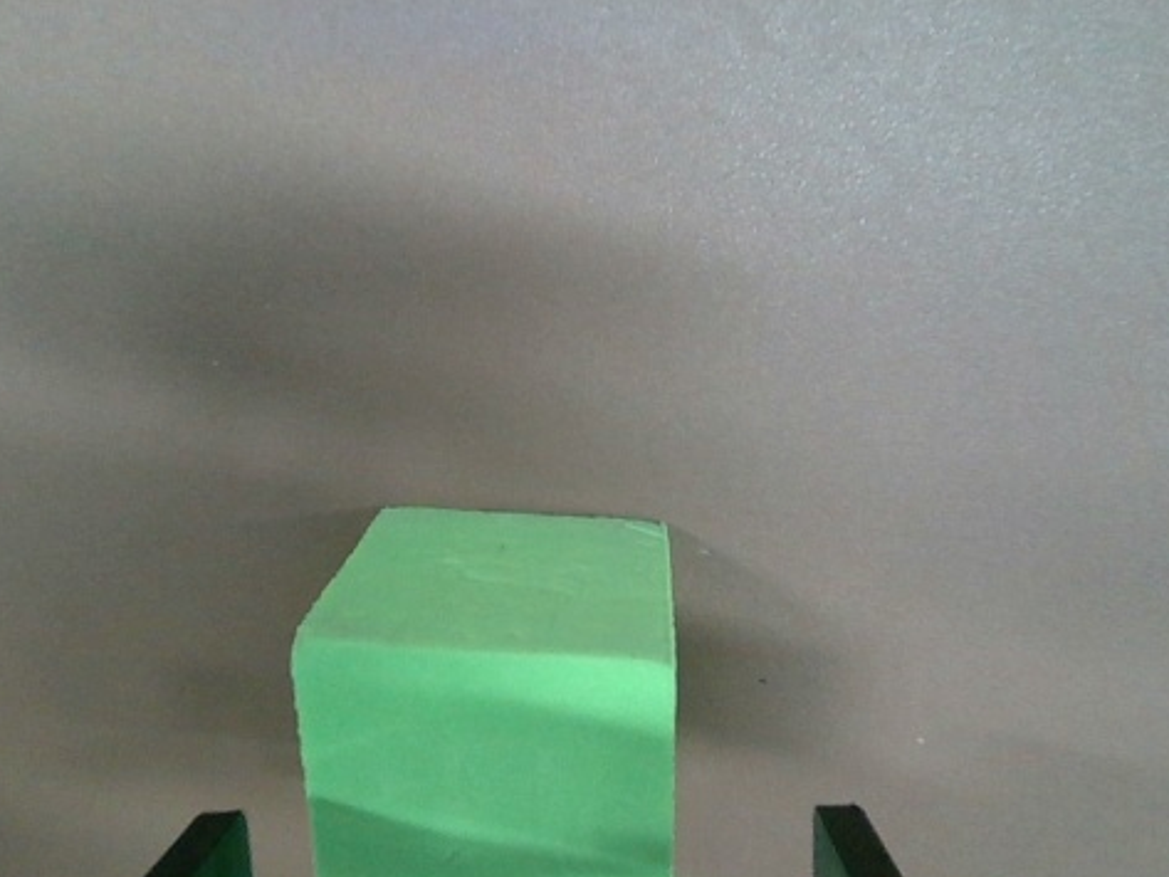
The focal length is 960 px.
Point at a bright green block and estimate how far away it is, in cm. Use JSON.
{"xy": [485, 655], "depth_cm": 14.3}
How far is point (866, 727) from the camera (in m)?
0.209
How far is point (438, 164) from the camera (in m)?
0.178
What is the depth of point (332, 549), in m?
0.201
